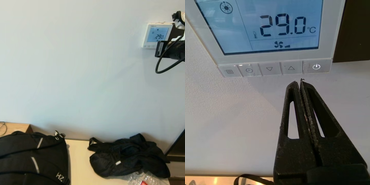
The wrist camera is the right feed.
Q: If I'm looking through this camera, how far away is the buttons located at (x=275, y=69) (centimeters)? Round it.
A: 13 cm.
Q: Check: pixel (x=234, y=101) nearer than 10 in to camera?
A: Yes.
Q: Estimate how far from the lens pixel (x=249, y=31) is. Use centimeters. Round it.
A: 10 cm.
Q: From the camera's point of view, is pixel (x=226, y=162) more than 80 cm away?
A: No.
